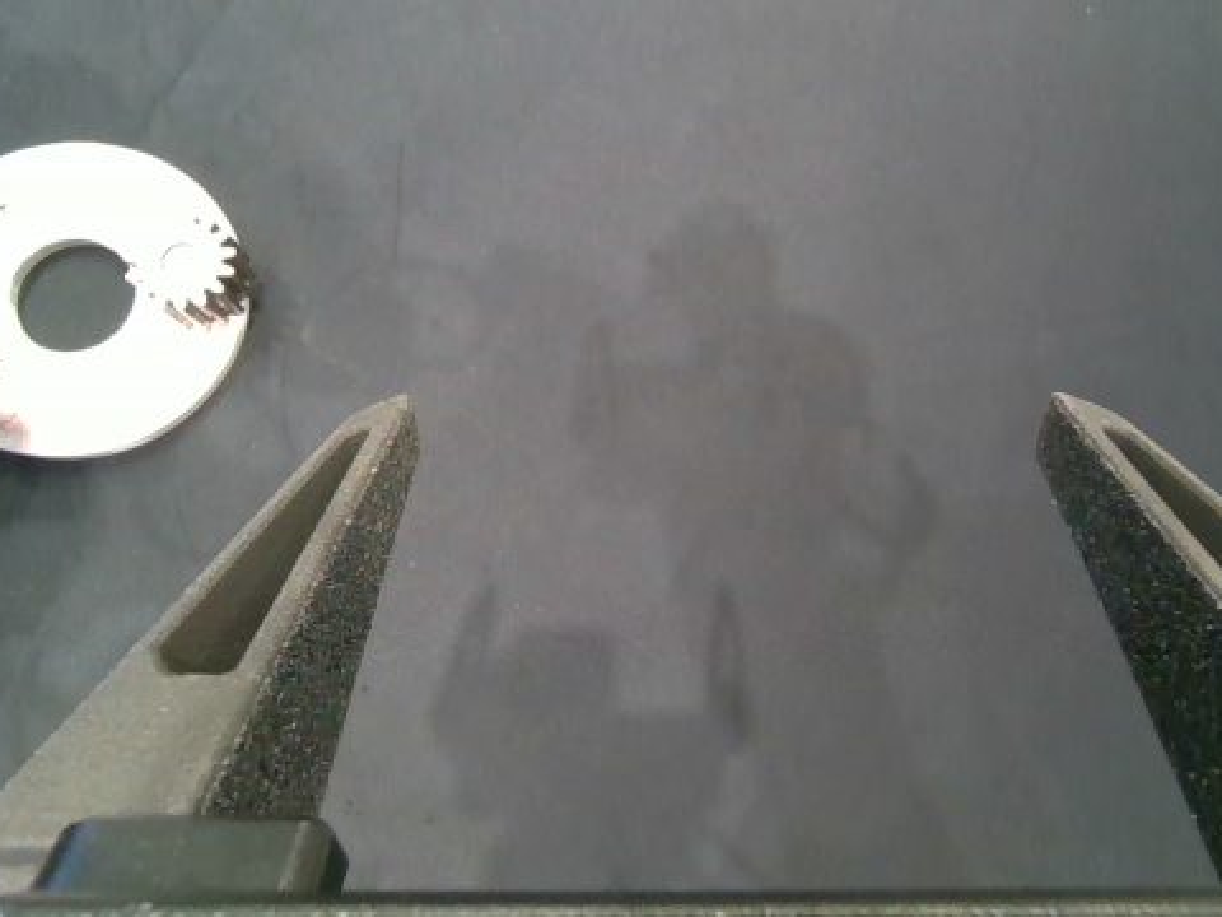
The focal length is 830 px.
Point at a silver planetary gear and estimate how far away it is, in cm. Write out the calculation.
Pixel: (192, 281)
Endpoints: (162, 308), (242, 249)
Size in pixels = √((242 - 162)² + (308 - 249)²) = 99 px
Actual size ≈ 3.9 cm
Depth = focal length × actual size / size in pixels = 830 × 3.9 / 99 = 32.7 cm
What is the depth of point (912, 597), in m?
0.37
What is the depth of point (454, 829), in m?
0.33
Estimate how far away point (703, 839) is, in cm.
34.3
